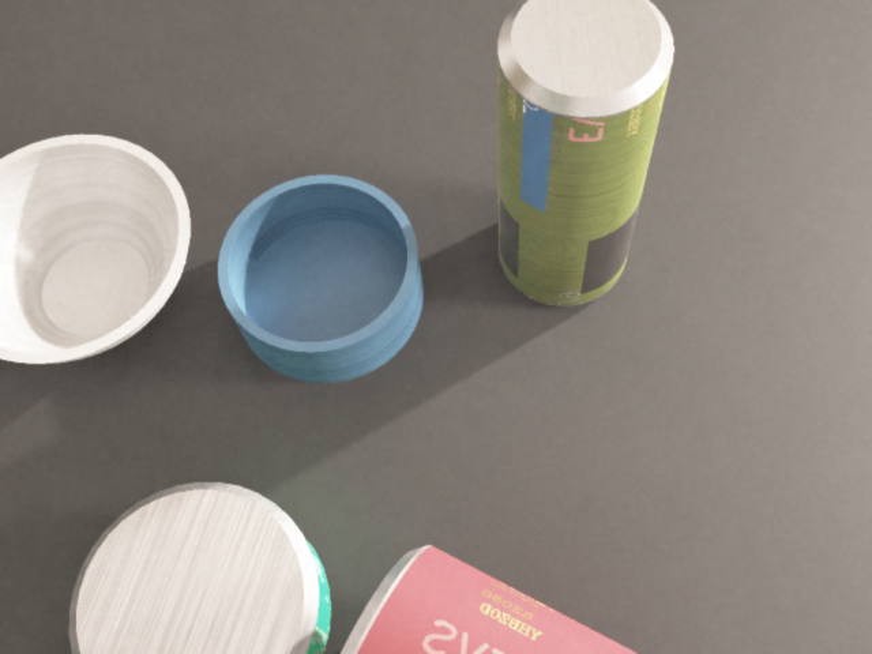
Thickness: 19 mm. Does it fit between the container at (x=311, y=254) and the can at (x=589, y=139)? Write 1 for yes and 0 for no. 1
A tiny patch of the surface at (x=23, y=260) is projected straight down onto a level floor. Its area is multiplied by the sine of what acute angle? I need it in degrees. 37
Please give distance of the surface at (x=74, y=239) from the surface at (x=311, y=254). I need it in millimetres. 102
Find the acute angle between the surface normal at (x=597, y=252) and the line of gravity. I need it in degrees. 90
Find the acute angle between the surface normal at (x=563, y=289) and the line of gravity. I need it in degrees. 90
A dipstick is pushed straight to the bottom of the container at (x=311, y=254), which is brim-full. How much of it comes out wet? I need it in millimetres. 28
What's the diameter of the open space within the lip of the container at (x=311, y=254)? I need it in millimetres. 70
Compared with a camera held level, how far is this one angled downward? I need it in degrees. 65
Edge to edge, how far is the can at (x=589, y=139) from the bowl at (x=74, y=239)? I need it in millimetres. 119
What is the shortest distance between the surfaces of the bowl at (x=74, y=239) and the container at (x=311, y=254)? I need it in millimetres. 12
